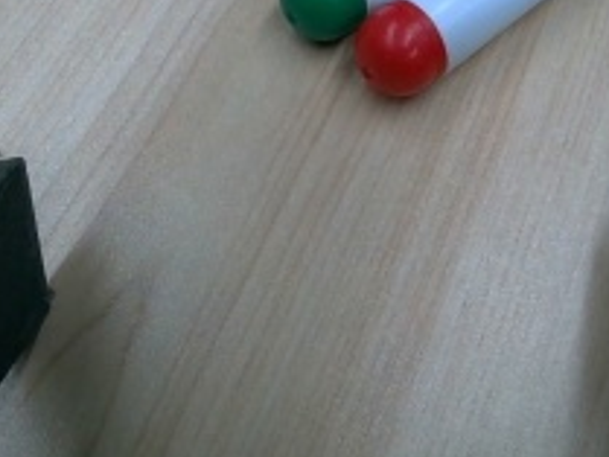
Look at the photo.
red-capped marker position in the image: (x=403, y=50)
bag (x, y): Not found.
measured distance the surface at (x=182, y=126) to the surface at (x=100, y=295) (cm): 3.1
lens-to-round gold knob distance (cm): Can't see any round gold knob.
